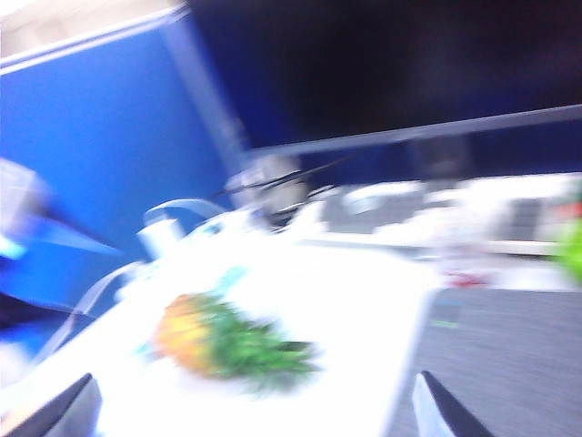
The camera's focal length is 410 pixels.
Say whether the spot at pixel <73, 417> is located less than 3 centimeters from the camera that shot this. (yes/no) No
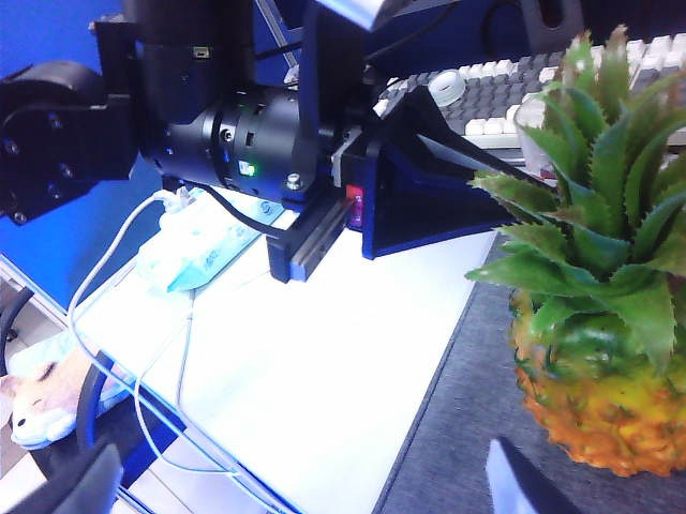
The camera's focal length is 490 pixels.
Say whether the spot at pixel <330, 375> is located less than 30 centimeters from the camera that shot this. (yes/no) No
